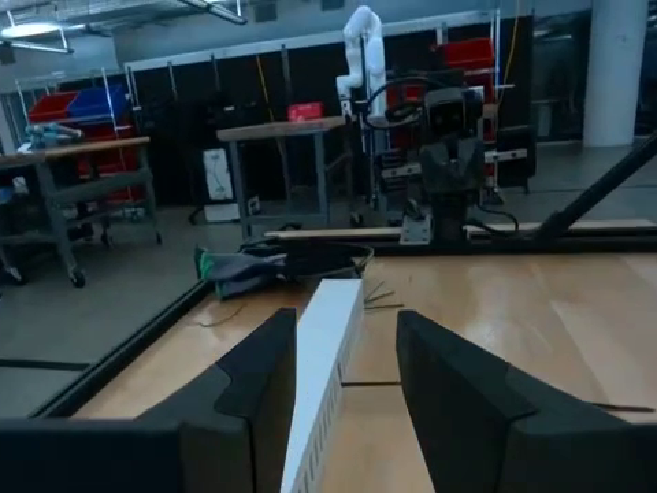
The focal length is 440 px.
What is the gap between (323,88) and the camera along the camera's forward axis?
337.1 centimetres

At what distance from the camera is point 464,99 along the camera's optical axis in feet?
1.796

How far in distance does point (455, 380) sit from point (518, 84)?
12.123 feet

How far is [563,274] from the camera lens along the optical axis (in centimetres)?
60.0

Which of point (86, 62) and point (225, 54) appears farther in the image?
point (86, 62)

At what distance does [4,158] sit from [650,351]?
11.152 feet

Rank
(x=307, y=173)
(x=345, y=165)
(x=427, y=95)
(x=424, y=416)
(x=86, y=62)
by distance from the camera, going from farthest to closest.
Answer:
(x=86, y=62) > (x=307, y=173) > (x=345, y=165) > (x=427, y=95) > (x=424, y=416)

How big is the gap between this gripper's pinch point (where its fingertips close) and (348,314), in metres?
0.346

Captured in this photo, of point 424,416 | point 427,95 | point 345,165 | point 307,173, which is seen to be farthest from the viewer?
point 307,173

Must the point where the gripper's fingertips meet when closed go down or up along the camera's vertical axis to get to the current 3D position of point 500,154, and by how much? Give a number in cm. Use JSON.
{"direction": "up", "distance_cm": 13.2}

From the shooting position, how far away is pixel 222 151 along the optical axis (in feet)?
12.054

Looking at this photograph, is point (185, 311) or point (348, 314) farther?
point (185, 311)

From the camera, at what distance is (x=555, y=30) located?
4.250 metres

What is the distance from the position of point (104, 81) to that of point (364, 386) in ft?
13.579

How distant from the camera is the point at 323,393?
0.336m

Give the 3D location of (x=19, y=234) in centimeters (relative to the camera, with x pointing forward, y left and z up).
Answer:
(297.2, 214.5, 8.0)

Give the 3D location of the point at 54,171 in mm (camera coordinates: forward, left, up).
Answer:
(3083, 1968, 534)

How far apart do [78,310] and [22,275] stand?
0.914 meters

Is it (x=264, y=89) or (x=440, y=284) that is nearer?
(x=440, y=284)

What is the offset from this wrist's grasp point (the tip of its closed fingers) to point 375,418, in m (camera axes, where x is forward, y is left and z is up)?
(0.255, -0.033, -0.121)

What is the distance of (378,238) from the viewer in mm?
790

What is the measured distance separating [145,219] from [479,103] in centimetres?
410.1

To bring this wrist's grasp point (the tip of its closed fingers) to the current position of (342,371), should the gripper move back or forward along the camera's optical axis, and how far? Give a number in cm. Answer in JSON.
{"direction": "forward", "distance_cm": 29.6}

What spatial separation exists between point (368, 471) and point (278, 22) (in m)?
4.547

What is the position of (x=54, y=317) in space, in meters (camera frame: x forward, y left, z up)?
(2.446, 1.566, -0.403)

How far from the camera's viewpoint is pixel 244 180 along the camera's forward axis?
9.078 feet

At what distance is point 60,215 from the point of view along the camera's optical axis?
2895 mm
